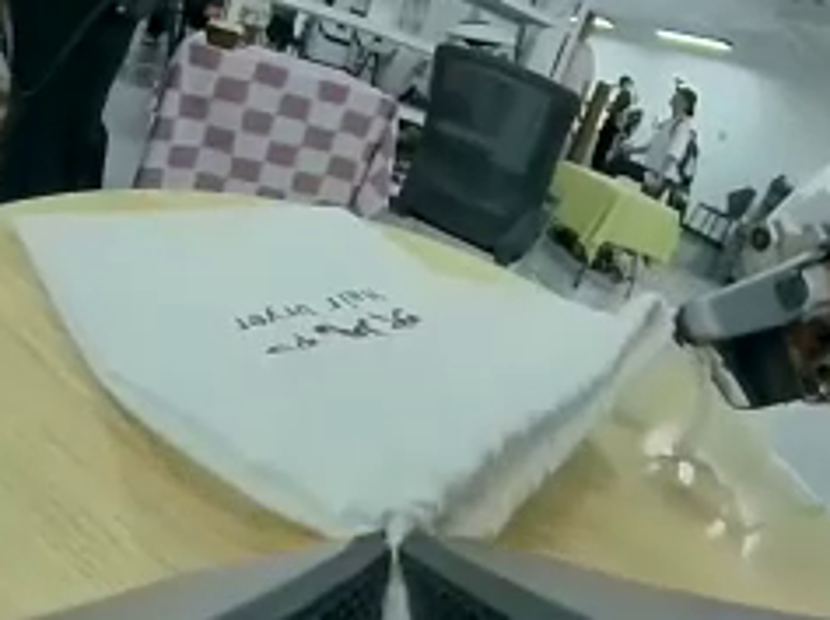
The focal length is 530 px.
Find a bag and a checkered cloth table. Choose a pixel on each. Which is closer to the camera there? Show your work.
Bag: at (313, 345), depth: about 26.4 cm
Checkered cloth table: at (274, 127), depth: about 142.5 cm
Depths: 26.4 < 142.5
Closer to the camera: bag
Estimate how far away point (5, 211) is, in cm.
27.4
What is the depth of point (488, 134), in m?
1.70
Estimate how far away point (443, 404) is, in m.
0.25
